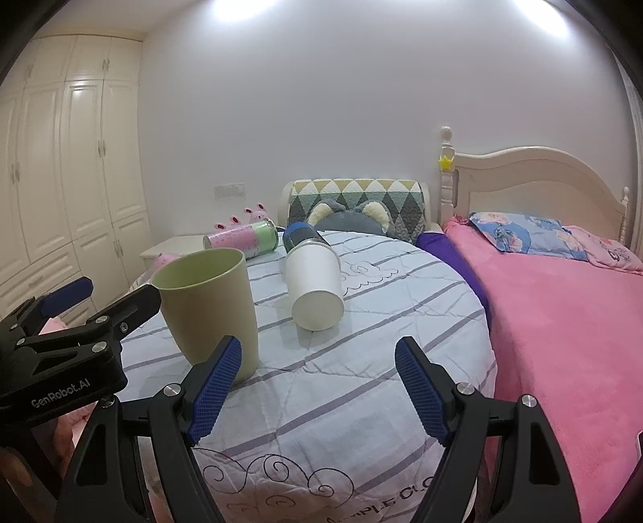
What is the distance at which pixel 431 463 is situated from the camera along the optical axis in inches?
4.85

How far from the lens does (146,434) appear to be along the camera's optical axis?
57mm

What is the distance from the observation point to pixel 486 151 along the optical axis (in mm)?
954

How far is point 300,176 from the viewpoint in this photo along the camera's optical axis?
1303mm

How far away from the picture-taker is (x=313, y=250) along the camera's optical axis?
0.284 metres

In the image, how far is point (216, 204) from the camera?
1522 mm

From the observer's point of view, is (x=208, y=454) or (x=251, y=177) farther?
(x=251, y=177)

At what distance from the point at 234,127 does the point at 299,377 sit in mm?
1524

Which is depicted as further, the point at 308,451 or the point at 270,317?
the point at 270,317

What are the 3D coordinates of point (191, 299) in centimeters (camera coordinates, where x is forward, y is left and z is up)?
(14.1, 7.8, -1.5)

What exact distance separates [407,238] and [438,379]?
1.060 meters

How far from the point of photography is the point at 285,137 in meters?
1.218

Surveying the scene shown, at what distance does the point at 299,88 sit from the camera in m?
1.063

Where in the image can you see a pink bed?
[563,314]

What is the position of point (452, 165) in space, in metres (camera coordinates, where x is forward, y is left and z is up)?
(1.002, -0.668, 0.541)

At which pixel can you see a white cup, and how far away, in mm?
(316, 284), 234 mm

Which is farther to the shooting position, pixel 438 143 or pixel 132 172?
pixel 132 172

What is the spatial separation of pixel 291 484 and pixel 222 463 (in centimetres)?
4.8

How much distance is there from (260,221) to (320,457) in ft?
1.337
